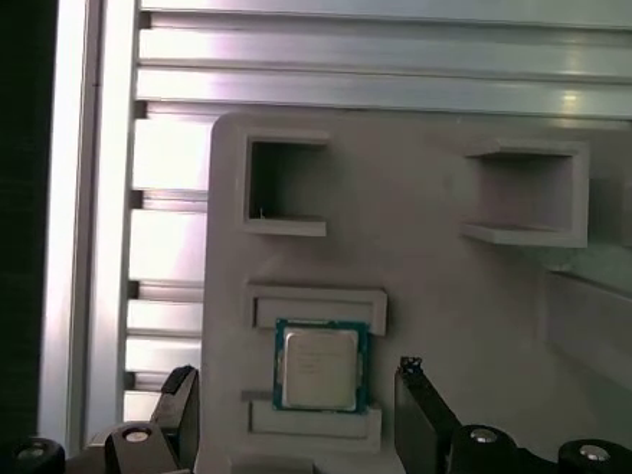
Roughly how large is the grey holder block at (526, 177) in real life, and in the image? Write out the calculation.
Real size: about 3.8 cm
Endpoints: (523, 245), (528, 139)
Size in the image = sqrt((528 - 523)^2 + (245 - 139)^2) = 106 px
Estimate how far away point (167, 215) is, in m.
0.253
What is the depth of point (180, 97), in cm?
25.4
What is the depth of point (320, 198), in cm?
24.5
